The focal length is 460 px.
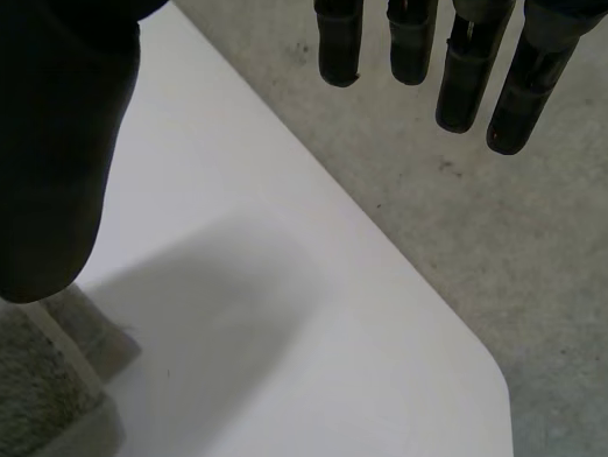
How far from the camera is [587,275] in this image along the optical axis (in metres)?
0.526

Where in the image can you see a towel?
(5, 401)

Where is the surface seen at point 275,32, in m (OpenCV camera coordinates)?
(-0.037, -0.255, 0.606)

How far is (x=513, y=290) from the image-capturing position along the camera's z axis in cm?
57.0

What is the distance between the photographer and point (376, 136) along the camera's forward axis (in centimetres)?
58.8

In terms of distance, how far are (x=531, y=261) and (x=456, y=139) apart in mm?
176

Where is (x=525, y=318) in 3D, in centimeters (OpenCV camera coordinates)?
(28.4, 11.6, 57.2)

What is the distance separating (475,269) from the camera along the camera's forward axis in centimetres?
58.2

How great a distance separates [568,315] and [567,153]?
20.0cm

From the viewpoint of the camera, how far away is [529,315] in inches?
22.39

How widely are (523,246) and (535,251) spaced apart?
0.56 inches

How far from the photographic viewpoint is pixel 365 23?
553mm

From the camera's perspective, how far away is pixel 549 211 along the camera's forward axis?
20.65 inches

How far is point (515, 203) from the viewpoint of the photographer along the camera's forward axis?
539 mm
